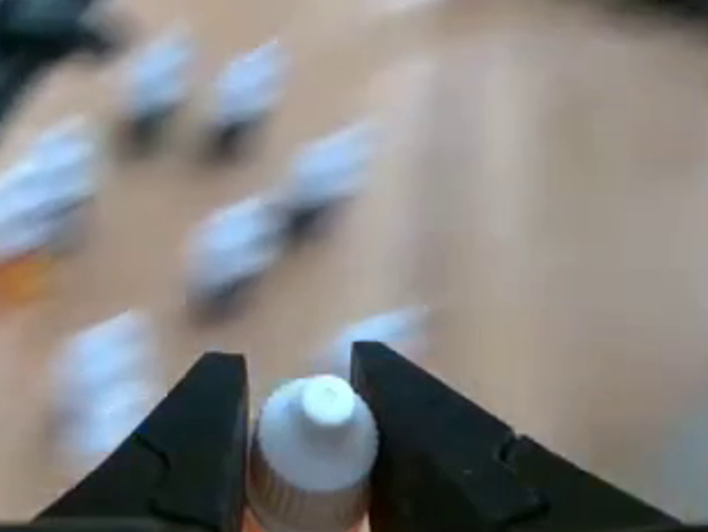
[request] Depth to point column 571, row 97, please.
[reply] about 41.6 centimetres
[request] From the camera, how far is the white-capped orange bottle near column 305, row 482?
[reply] about 8.6 centimetres
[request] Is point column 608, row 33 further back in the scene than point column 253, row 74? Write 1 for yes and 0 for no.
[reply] 1
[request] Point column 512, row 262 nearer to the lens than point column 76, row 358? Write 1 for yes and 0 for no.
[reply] 0
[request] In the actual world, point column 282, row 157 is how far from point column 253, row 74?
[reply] about 4.6 centimetres
